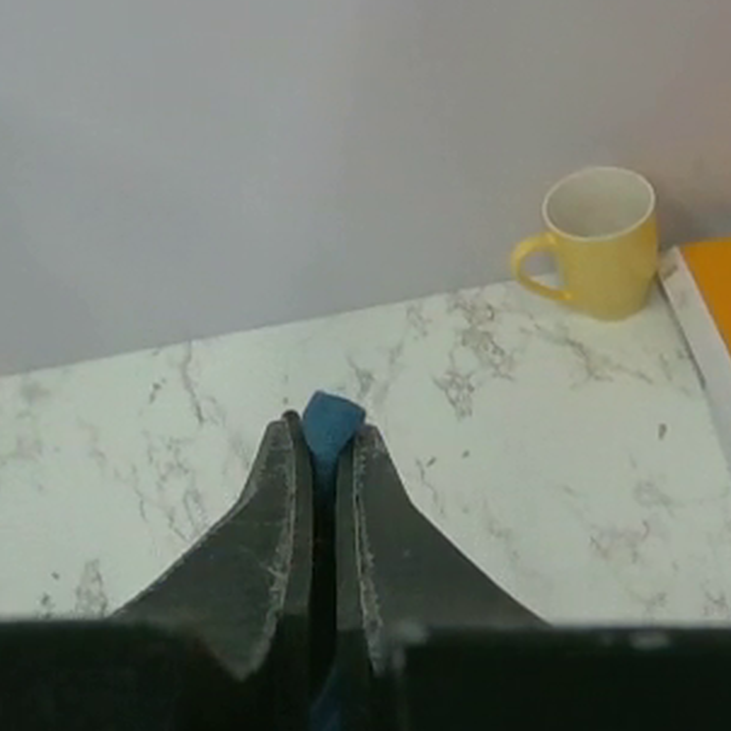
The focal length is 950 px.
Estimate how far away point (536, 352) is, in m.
0.754
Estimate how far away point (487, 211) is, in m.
0.761
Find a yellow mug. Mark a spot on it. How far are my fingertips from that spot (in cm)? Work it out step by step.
Where the fingertips would meet: at (329, 444), depth ≈ 14.9 cm
Yellow mug: at (601, 211), depth ≈ 74.2 cm
Ahead = object depth - fingertip depth = 74.2 - 14.9 = 59.3 cm
Right of the fingertips ≈ 20.6 cm
Down from the fingertips ≈ -10.0 cm
Distance = √(ahead² + right² + down²) = √(59.3² + 20.6² + (-10.0)²) = 63.6 cm
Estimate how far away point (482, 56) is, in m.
0.658
